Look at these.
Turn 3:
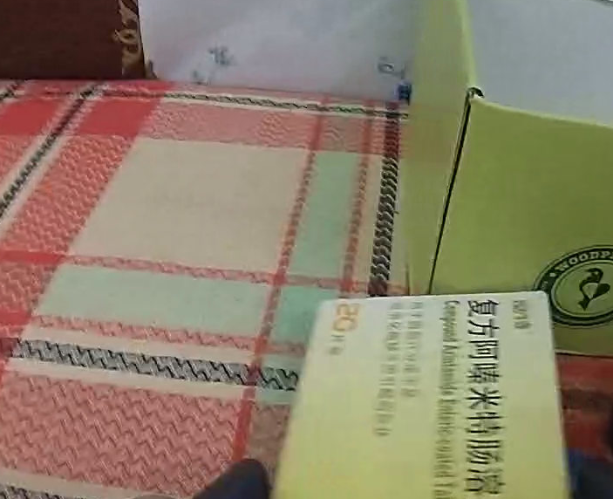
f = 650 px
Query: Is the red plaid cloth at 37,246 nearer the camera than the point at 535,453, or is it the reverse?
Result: point at 535,453
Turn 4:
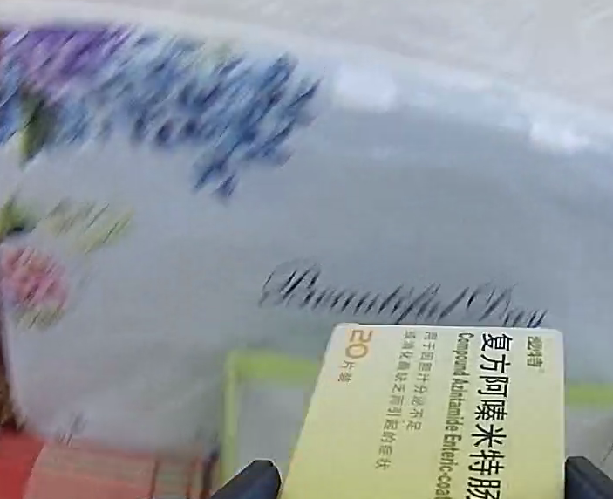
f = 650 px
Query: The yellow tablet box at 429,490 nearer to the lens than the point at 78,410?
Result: Yes
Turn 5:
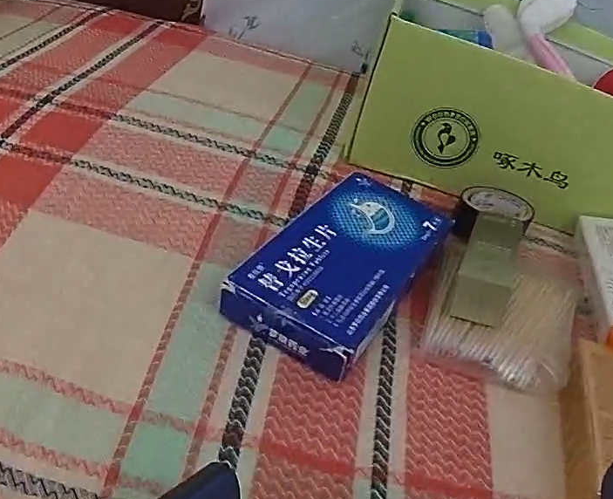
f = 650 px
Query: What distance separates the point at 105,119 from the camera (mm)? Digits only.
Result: 333
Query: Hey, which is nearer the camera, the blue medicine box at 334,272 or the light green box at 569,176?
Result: blue medicine box
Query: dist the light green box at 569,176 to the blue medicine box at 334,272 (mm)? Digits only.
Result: 161
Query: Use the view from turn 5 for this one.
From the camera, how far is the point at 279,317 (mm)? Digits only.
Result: 232
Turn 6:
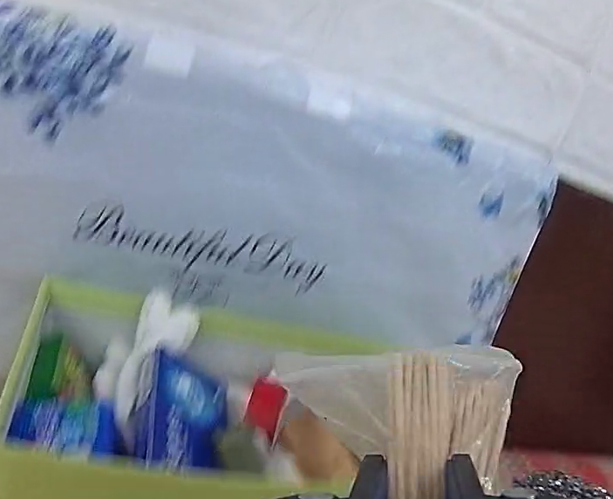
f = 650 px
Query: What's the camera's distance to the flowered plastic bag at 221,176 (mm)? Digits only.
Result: 412
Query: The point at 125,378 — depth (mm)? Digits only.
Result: 373
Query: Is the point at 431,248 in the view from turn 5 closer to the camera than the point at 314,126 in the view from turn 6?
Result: Yes
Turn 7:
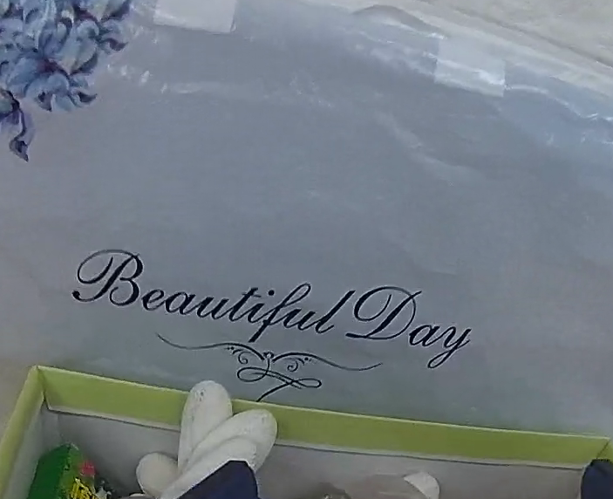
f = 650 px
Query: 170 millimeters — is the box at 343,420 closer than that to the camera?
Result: No
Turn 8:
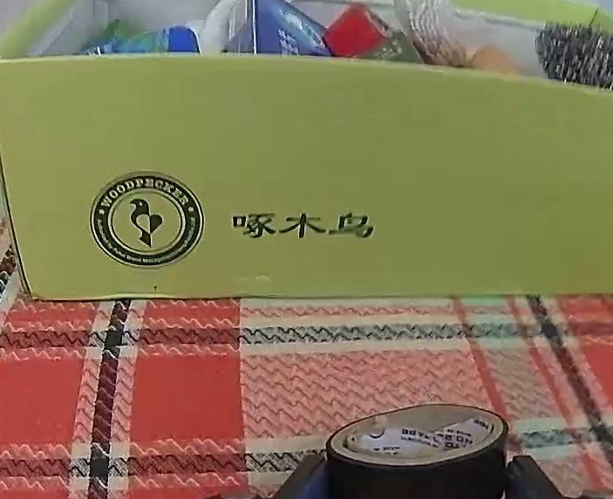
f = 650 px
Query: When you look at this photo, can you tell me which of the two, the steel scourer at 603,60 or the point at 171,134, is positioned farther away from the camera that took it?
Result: steel scourer at 603,60
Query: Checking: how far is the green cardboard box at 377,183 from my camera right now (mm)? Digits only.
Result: 202
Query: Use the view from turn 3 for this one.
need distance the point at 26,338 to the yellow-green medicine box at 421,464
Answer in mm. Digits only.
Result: 137
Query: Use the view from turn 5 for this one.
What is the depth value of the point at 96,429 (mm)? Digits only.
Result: 193
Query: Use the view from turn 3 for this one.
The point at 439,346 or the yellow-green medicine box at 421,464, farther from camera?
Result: point at 439,346
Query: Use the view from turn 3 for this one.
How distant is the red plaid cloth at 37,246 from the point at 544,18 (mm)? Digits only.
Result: 235
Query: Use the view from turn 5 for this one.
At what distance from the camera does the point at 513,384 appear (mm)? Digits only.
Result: 246
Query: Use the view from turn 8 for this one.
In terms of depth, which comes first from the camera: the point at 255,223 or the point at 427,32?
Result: point at 255,223
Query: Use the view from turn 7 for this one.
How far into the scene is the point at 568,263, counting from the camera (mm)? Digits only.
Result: 270
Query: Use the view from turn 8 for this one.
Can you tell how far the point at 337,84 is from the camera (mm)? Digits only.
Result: 180
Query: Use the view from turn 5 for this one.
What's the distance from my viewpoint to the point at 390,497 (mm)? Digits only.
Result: 197
